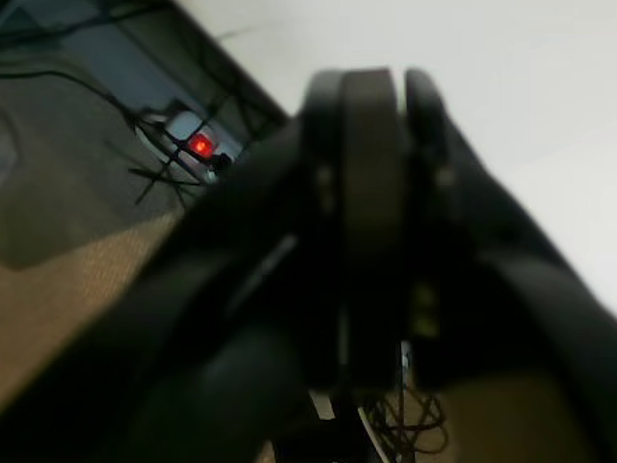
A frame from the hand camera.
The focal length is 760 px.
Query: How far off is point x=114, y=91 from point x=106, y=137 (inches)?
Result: 2.5 inches.
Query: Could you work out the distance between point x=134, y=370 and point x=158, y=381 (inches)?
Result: 0.1 inches.
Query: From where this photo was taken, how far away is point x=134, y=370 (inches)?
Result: 2.6 inches.
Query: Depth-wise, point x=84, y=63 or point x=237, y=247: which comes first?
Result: Point x=237, y=247.
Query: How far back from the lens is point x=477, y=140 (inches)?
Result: 6.9 inches.
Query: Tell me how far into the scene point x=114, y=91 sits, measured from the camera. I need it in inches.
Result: 33.9 inches.
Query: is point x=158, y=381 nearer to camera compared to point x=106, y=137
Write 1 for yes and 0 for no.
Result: 1
